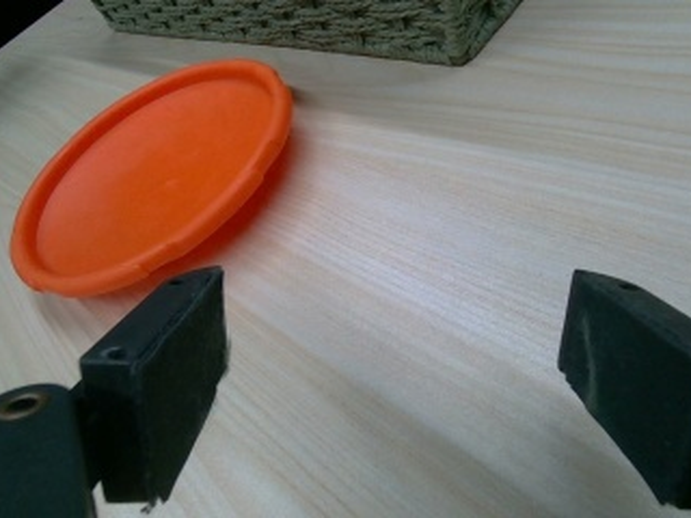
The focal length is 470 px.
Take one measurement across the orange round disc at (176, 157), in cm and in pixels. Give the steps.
Actual size ≈ 14.4 cm
Opposite edges: (20, 275), (279, 81)
Apparent size = √((279 - 20)² + (275 - 81)²) = 324 px
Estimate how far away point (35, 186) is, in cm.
24.3
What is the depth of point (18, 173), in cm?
32.3
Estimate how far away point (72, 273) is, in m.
0.21
